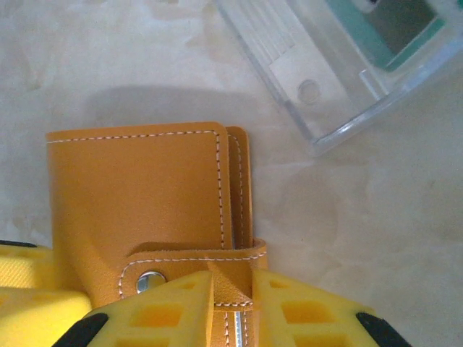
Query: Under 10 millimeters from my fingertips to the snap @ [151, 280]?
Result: No
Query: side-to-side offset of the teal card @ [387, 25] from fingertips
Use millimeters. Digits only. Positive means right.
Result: 29
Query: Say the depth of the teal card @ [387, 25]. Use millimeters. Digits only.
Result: 54
